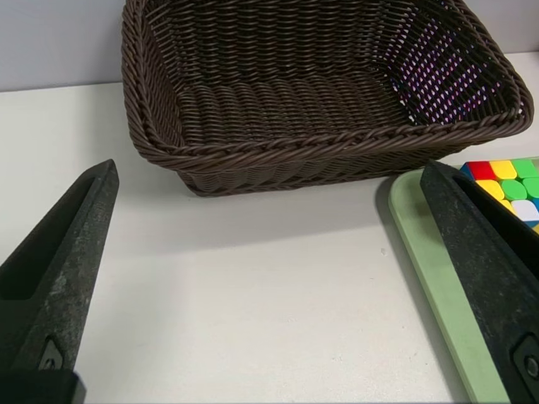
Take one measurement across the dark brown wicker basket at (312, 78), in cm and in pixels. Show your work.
Actual span: about 30.0 cm
Opposite edges: (124, 96), (507, 59)
Span in the image = sqrt((507 - 124)^2 + (96 - 59)^2) = 385 px
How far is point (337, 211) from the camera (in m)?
0.355
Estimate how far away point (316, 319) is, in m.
0.303
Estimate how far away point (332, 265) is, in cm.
32.7
